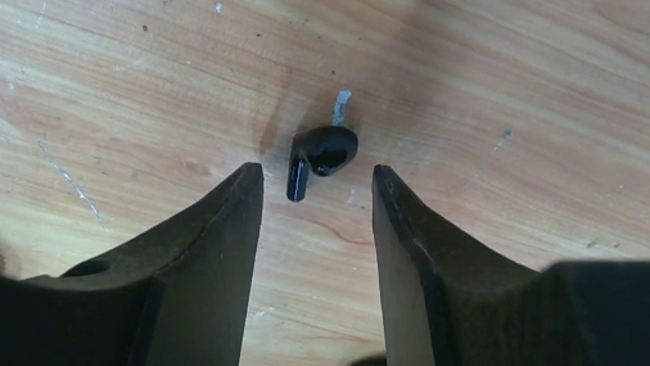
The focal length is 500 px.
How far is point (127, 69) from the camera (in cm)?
13.6
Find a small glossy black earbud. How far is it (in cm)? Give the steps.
Position in the image: (323, 150)
Endpoints: (296, 134), (328, 175)
Apparent span = √((328 − 296)² + (175 − 134)²) = 52 px
True span ≈ 1.5 cm
Depth = focal length × true span ÷ apparent span = 500 × 1.5 ÷ 52 = 14.4 cm
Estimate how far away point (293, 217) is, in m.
0.172
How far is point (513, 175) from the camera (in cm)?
16.0
